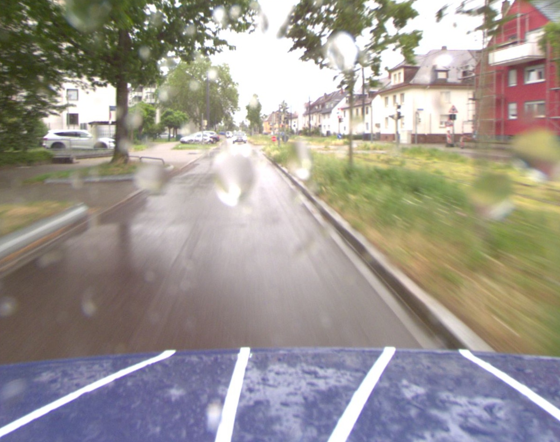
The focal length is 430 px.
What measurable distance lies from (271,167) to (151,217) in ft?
36.0

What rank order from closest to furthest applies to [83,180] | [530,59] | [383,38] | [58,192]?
1. [383,38]
2. [58,192]
3. [83,180]
4. [530,59]

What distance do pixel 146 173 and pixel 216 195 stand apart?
4528 millimetres

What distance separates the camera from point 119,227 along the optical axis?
25.3 feet

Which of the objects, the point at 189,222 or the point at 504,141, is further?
the point at 504,141

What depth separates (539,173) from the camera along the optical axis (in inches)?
628

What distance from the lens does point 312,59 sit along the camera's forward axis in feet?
35.7

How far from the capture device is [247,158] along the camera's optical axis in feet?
84.0

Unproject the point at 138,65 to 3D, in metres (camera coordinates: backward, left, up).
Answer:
(-13.90, 5.02, 5.40)

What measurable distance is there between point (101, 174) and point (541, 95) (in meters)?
32.5

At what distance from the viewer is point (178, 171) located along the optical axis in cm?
1808

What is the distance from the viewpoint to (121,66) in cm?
1428

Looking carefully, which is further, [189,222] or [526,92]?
[526,92]

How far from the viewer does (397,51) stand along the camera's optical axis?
10.3 m

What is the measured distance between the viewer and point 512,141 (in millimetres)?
36164

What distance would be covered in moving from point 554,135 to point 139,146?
108 feet

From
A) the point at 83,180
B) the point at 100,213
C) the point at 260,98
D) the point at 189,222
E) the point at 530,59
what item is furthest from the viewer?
the point at 260,98

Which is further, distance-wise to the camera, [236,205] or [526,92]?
[526,92]

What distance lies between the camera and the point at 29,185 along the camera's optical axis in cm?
1201

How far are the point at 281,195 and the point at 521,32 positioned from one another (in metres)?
32.3

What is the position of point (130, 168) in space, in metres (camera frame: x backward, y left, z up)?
(-15.19, 5.54, 1.90)

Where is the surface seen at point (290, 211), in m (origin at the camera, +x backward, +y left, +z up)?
(-9.06, -0.17, 0.23)

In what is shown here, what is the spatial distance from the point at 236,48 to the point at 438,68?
126 feet
